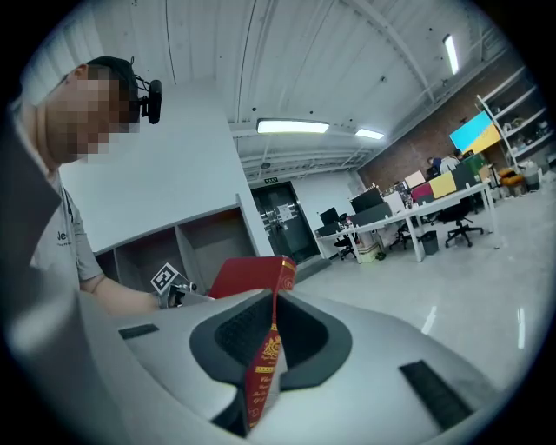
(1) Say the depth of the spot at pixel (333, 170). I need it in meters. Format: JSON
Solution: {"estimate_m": 4.092}
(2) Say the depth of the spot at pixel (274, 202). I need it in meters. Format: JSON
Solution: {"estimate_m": 3.543}
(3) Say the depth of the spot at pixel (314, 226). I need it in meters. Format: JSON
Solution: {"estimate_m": 3.517}
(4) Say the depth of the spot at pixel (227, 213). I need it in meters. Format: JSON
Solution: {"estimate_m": 0.508}
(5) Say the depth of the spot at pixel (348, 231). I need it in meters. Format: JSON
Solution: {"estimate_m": 2.341}
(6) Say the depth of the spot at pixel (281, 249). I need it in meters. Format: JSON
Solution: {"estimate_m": 3.280}
